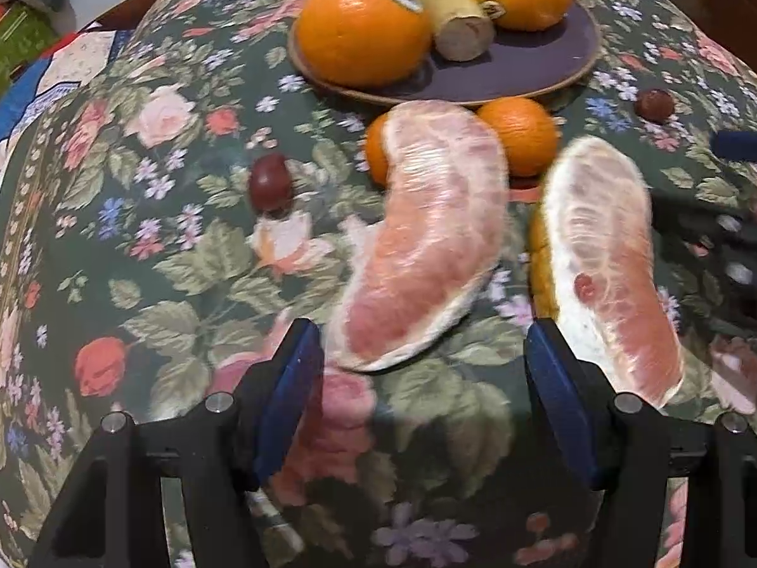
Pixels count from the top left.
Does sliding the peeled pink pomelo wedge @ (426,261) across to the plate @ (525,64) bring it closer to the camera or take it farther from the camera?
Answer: Farther
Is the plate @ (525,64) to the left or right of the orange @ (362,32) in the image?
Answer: Right
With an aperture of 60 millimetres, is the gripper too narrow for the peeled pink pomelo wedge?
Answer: No
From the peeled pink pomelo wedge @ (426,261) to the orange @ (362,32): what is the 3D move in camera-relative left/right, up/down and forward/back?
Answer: Left by 27 millimetres, up by 95 millimetres, forward by 35 millimetres
